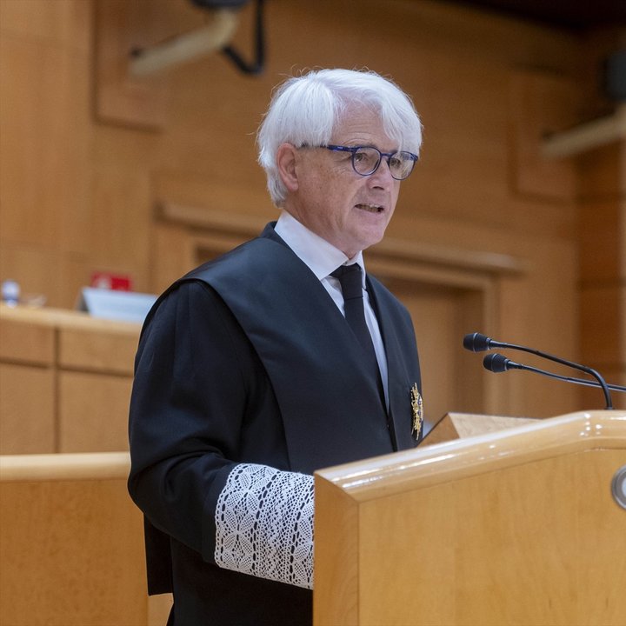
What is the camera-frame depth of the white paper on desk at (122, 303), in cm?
824.6
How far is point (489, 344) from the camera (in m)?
5.564
